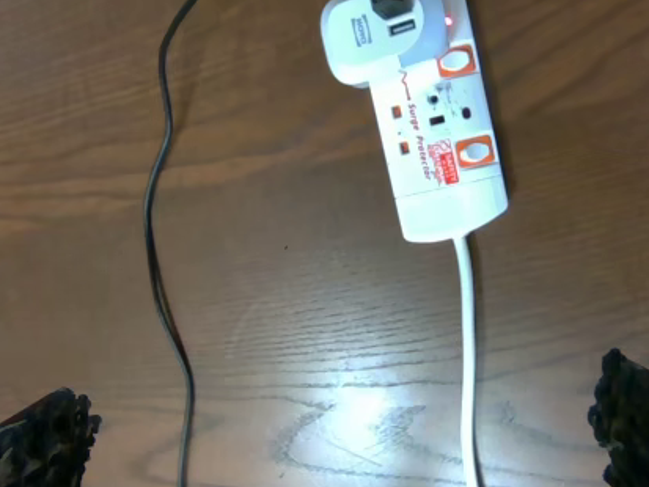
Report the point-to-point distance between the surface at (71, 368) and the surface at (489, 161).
Roughly 38.7 centimeters

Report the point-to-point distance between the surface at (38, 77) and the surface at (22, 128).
Roughly 4.5 centimeters

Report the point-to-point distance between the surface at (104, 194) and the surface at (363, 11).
Roughly 25.7 centimeters

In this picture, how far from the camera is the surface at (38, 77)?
Roughly 41.0 centimeters

